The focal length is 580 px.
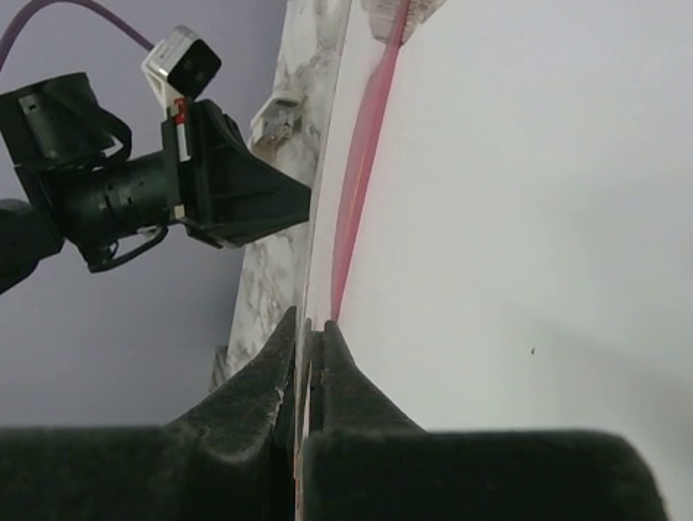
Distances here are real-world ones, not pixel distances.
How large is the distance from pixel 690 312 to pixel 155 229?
36.0cm

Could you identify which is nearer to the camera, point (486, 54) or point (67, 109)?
point (486, 54)

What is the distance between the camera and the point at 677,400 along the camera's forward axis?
0.17 meters

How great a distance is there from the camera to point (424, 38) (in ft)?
1.09

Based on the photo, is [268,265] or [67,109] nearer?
[67,109]

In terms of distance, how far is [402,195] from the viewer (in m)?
0.34

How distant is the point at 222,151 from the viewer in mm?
408

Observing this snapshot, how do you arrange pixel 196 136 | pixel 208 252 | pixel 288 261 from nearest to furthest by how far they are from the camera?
1. pixel 196 136
2. pixel 288 261
3. pixel 208 252

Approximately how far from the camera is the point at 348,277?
0.40 m

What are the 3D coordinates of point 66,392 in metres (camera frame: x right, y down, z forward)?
(-0.368, 0.174, 0.745)

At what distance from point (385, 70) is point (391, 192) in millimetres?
88

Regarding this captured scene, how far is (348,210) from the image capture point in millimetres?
406

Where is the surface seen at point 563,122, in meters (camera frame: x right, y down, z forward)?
(0.083, -0.053, 0.220)

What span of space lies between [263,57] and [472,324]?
0.53 meters

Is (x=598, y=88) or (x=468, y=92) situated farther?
(x=468, y=92)

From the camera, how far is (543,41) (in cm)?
23.5

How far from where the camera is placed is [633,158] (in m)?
0.19

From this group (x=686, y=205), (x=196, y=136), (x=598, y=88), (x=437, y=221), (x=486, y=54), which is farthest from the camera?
(x=196, y=136)

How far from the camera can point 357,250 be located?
0.39 m

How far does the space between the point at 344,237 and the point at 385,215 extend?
0.06m

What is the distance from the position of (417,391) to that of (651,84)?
0.593ft

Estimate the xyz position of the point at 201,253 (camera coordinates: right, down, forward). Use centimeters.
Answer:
(-18.9, -0.9, 74.4)
